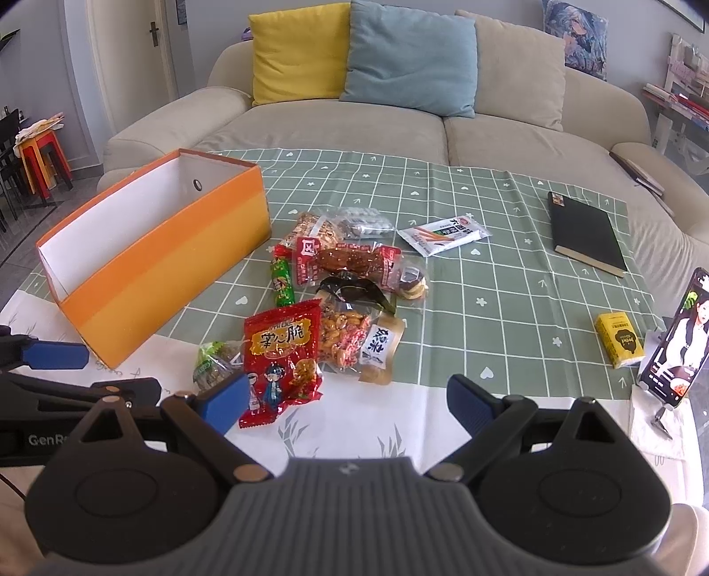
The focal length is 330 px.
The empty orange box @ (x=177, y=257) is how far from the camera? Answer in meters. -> The camera is 0.344 m from the empty orange box @ (x=177, y=257).
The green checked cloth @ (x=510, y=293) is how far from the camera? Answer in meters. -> The camera is 0.392 m from the green checked cloth @ (x=510, y=293).
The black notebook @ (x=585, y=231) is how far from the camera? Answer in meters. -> The camera is 0.475 m from the black notebook @ (x=585, y=231).
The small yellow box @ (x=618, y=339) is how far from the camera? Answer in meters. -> The camera is 0.308 m from the small yellow box @ (x=618, y=339).
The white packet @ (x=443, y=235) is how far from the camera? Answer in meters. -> The camera is 0.456 m from the white packet @ (x=443, y=235).
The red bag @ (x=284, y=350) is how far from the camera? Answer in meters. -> The camera is 0.302 m from the red bag @ (x=284, y=350).
